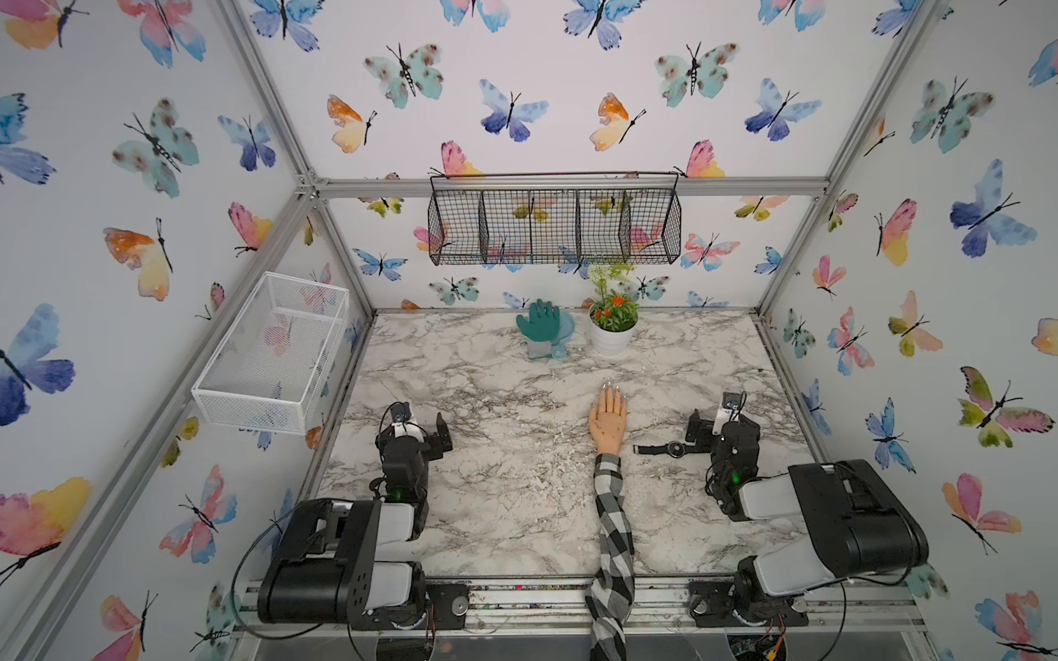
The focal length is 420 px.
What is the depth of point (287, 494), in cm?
90.4
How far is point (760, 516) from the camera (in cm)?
65.0
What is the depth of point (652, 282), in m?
1.21
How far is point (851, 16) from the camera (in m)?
0.73
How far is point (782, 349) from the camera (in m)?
1.20
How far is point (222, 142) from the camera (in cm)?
74.3
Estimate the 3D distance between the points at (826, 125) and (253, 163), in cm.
116.3
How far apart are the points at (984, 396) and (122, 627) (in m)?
1.26
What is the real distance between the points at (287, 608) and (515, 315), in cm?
88.9
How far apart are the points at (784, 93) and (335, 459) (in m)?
1.22
